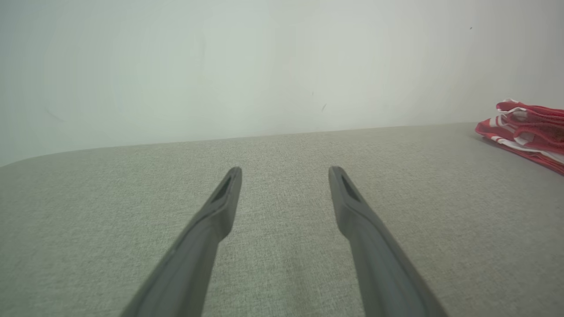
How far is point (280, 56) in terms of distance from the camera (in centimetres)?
45.9

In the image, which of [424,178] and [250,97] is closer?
[424,178]

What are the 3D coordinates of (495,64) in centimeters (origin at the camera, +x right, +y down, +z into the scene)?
(62.6, -30.4, 58.9)

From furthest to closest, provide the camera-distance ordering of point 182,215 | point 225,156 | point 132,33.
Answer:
point 132,33 → point 225,156 → point 182,215

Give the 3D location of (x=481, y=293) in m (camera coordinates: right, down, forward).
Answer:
(0.146, 0.092, 0.147)

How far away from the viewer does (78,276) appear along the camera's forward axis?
0.149 m

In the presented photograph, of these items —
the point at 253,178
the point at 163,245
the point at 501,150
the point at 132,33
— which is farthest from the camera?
the point at 132,33

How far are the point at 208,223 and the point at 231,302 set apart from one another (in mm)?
94

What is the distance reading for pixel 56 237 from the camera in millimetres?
176

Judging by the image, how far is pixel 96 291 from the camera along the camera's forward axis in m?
0.141

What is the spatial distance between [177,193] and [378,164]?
9.71 inches

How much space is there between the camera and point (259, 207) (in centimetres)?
20.8

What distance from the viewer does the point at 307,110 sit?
0.535 metres

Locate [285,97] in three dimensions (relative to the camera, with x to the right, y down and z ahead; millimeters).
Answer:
(8, -166, 506)

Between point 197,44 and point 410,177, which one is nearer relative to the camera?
point 410,177

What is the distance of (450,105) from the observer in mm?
625

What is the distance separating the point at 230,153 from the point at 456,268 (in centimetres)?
27.2

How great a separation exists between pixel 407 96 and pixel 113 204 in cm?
67.6

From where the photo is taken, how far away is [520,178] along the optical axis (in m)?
0.266

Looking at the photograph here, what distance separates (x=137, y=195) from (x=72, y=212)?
0.060 meters

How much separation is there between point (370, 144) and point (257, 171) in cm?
19.3

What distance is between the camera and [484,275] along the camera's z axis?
6.19 inches

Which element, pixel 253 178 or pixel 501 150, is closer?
pixel 253 178
